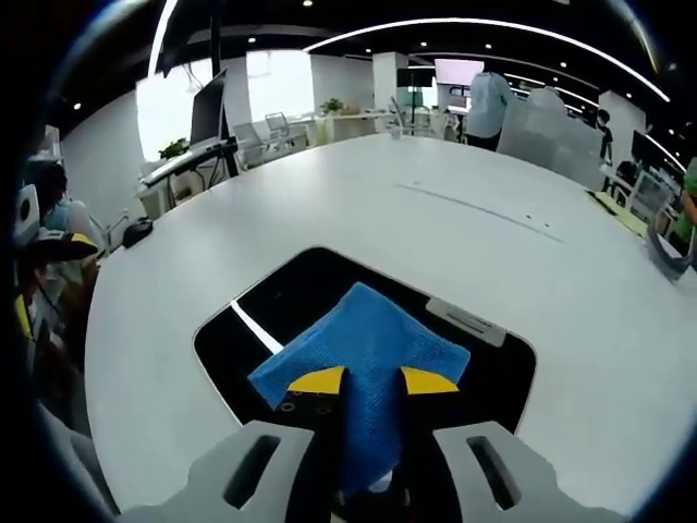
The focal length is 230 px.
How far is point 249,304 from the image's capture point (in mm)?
181

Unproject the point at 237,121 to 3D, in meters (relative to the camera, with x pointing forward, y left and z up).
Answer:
(3.443, 2.490, 2.906)

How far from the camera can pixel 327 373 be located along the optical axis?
10.4 centimetres

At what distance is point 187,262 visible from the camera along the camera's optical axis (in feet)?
0.81

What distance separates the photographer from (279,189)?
41.9cm

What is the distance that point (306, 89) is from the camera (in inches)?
159.84

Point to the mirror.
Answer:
[271, 300]

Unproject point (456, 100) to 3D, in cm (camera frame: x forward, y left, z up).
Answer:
(215.8, -119.6, 208.2)

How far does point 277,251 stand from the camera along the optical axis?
0.25 metres

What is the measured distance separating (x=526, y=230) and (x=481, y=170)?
0.29 meters

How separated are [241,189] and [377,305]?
473mm

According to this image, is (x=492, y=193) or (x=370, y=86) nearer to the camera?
(x=492, y=193)

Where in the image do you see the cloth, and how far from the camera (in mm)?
(365,338), 129 mm

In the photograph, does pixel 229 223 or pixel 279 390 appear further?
pixel 229 223

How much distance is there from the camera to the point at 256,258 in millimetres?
240

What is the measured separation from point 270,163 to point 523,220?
2.222 ft

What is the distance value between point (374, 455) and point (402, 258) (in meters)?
0.18

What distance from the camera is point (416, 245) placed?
24.2 centimetres

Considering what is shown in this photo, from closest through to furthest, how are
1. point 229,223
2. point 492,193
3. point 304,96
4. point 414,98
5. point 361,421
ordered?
point 361,421
point 229,223
point 492,193
point 414,98
point 304,96
